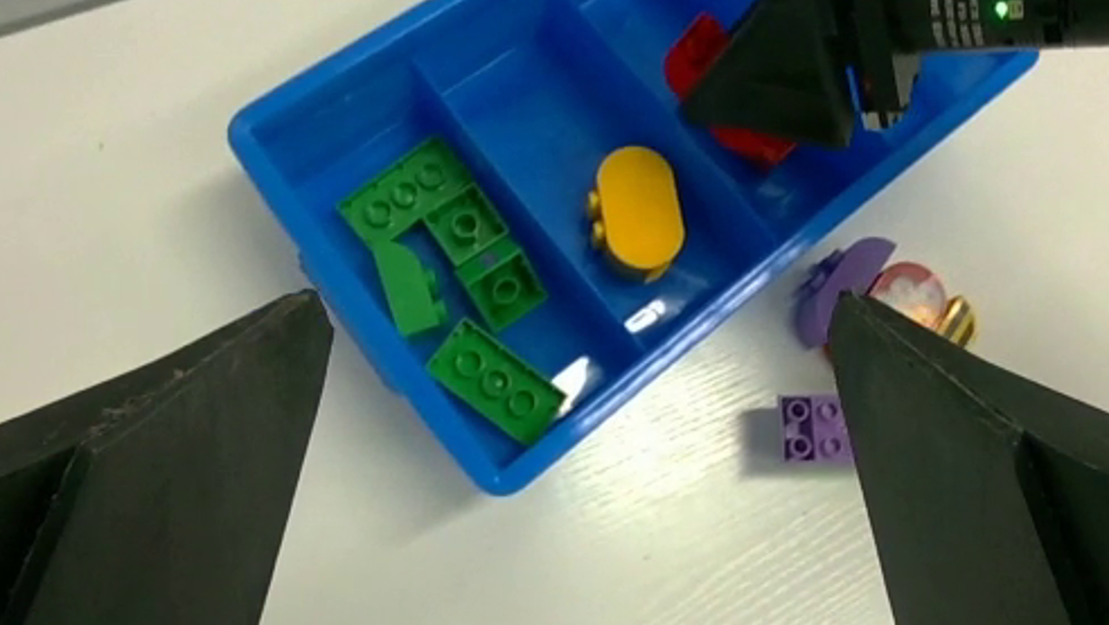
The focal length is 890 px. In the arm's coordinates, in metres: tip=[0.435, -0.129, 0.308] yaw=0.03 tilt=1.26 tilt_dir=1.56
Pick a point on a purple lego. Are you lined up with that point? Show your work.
Purple lego: at (814, 432)
Spot straight below the gripper: (531, 455)
Gap right in the picture ≈ 0.133 m
Gap up in the picture ≈ 0.015 m
Picture right, in the arm's axes = (cos(yaw), sin(yaw)) = (cos(0.03), sin(0.03)) = (1.000, 0.030)
Picture up, in the arm's axes = (-sin(yaw), cos(yaw)) = (-0.030, 1.000)
Move = gap right × picture right + gap up × picture up = 0.133 × (1.000, 0.030) + 0.015 × (-0.030, 1.000) = (0.133, 0.019) m
Target = tip + move = (0.435, -0.129) + (0.133, 0.019) = (0.568, -0.110) m
Length of the move = √(0.133² + 0.019²) = 0.134 m
Lined up (within 0.02 m)? 0.134 ≥ 0.02, so no
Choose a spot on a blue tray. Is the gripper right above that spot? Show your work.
Blue tray: at (528, 64)
Spot straight below the gripper: (531, 455)
Gap right in the picture ≈ -0.004 m
Gap up in the picture ≈ 0.217 m
Picture right, in the arm's axes = (cos(yaw), sin(yaw)) = (cos(0.03), sin(0.03)) = (1.000, 0.030)
Picture up, in the arm's axes = (-sin(yaw), cos(yaw)) = (-0.030, 1.000)
Move = gap right × picture right + gap up × picture up = -0.004 × (1.000, 0.030) + 0.217 × (-0.030, 1.000) = (-0.011, 0.217) m
Target = tip + move = (0.435, -0.129) + (-0.011, 0.217) = (0.424, 0.088) m
Length of the move = √((-0.011)² + 0.217²) = 0.217 m
Lined up (within 0.02 m)? 0.217 ≥ 0.02, so no
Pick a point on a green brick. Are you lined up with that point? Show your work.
Green brick: at (474, 364)
Spot straight below the gripper: (531, 455)
Gap right in the picture ≈ -0.027 m
Gap up in the picture ≈ 0.050 m
Picture right, in the arm's axes = (cos(yaw), sin(yaw)) = (cos(0.03), sin(0.03)) = (1.000, 0.030)
Picture up, in the arm's axes = (-sin(yaw), cos(yaw)) = (-0.030, 1.000)
Move = gap right × picture right + gap up × picture up = -0.027 × (1.000, 0.030) + 0.050 × (-0.030, 1.000) = (-0.029, 0.049) m
Target = tip + move = (0.435, -0.129) + (-0.029, 0.049) = (0.406, -0.080) m
Length of the move = √((-0.029)² + 0.049²) = 0.057 m
Lined up (within 0.02 m)? 0.057 ≥ 0.02, so no
